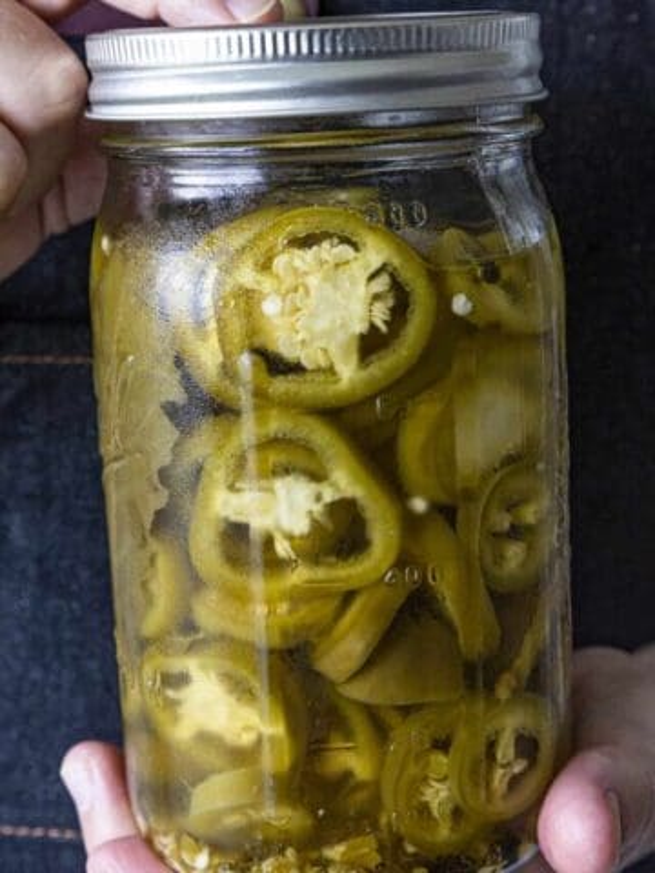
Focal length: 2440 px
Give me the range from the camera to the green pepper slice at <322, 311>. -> 19.0 in.
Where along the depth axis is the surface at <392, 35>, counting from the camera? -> 18.8 in.
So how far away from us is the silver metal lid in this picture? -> 18.8 in.
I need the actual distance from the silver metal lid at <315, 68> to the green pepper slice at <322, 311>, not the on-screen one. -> 1.9 in.
